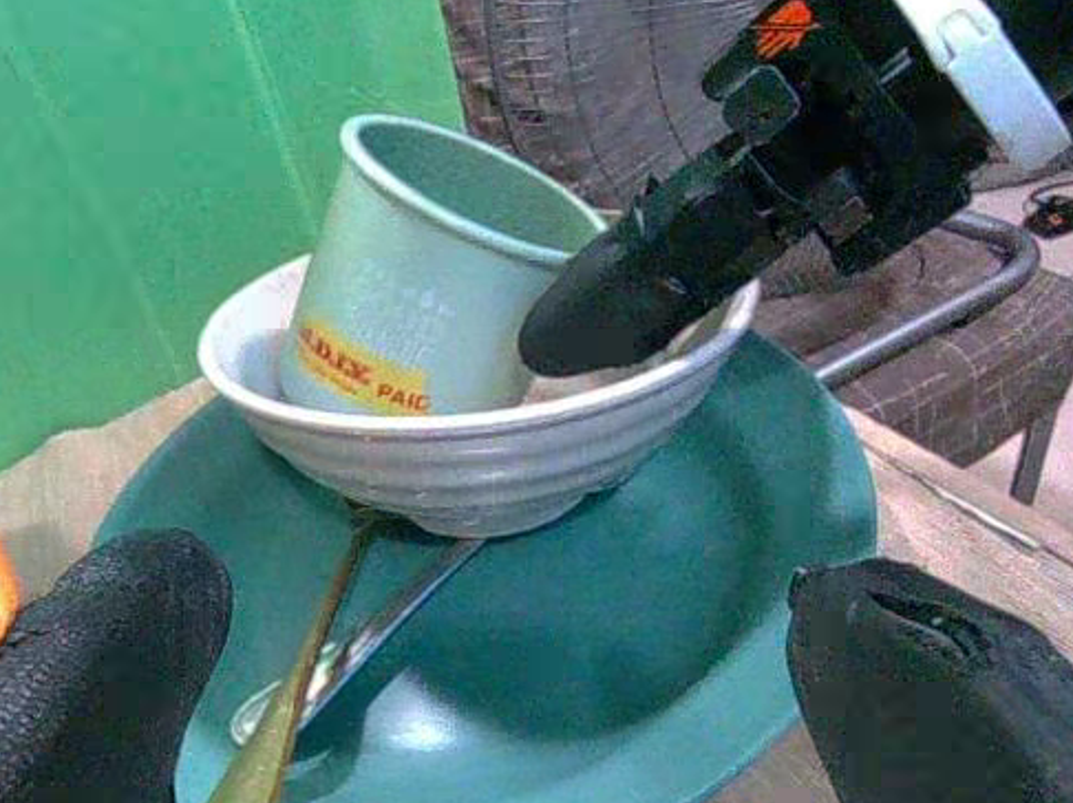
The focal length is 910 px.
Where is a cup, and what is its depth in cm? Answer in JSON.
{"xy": [444, 239], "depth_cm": 21.4}
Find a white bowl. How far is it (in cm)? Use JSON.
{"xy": [493, 473], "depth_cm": 20.9}
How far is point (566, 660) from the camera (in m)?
0.239
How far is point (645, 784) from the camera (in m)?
0.187
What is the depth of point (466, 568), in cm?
26.8
